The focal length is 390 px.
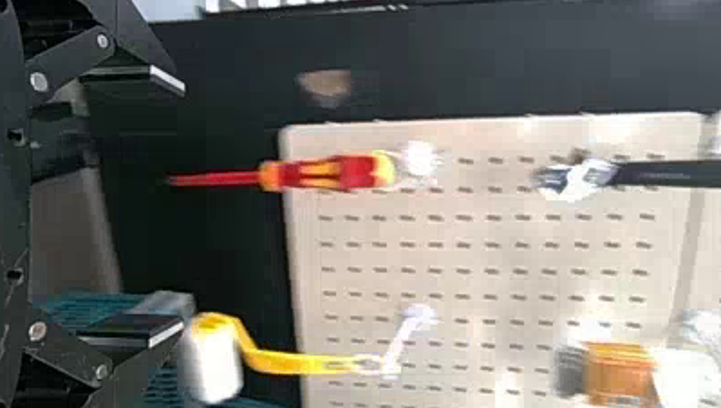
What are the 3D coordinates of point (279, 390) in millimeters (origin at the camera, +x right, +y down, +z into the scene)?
(-105, 241, 499)

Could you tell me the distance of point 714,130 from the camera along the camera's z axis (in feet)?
1.200

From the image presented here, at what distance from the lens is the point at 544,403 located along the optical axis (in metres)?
0.459

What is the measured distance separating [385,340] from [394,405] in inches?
3.61

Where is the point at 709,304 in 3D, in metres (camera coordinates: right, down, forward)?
(0.358, 0.103, 0.400)

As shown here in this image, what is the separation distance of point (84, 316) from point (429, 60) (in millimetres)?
445

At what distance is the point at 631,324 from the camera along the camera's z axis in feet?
1.375

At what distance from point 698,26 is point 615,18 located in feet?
0.251

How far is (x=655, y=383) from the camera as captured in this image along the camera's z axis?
1.050 ft

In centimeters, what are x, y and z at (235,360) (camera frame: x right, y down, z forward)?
(-11.4, 14.4, 35.6)

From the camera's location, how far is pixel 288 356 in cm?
35.4

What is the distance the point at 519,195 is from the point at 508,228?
1.42 inches

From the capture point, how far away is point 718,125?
365 mm

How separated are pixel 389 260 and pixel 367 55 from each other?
224mm

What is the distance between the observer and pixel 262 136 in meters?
0.438

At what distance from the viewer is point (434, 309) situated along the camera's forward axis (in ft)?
1.476

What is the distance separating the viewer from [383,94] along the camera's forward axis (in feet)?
1.373

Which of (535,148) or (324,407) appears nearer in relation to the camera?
(535,148)

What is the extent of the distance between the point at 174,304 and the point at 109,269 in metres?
0.154
